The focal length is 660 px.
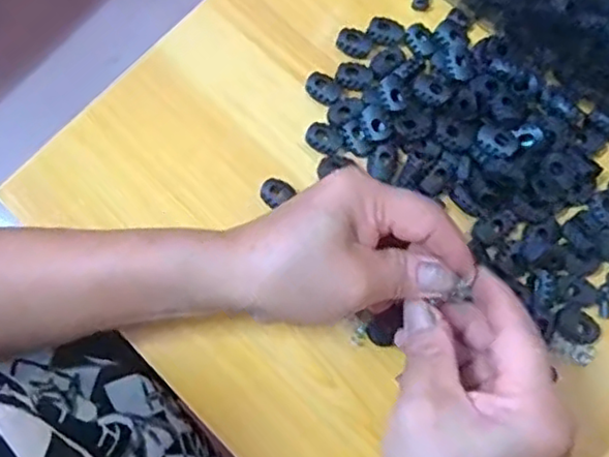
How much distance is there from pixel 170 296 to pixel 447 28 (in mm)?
241

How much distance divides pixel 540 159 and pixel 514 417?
0.164m

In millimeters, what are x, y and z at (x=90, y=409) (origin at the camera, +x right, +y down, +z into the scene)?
(-112, 94, 340)

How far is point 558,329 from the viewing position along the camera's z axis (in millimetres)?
396

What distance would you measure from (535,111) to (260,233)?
7.77 inches

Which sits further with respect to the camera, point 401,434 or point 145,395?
point 145,395

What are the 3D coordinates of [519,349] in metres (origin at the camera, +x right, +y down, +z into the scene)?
(0.087, 0.049, 0.299)

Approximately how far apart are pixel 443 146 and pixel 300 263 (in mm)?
144

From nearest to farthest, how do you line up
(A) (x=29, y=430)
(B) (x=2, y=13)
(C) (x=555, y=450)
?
1. (A) (x=29, y=430)
2. (C) (x=555, y=450)
3. (B) (x=2, y=13)

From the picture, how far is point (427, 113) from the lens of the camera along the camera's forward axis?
1.310 ft

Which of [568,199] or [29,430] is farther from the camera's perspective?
[568,199]

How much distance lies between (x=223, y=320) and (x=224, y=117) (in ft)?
0.396

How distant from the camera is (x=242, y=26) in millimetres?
423

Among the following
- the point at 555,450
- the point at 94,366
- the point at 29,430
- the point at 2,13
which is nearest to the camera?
the point at 29,430

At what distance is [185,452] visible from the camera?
0.380m

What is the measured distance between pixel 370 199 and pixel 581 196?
16.4 centimetres

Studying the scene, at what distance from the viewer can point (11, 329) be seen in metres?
0.307

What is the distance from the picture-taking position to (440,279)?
1.050 feet

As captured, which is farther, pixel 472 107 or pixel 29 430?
pixel 472 107

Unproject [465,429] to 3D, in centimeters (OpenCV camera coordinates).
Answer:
(6.2, 7.9, 28.6)

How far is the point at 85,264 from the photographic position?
30.0cm

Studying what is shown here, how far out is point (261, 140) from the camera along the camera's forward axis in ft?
1.289

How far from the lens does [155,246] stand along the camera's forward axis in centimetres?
30.6
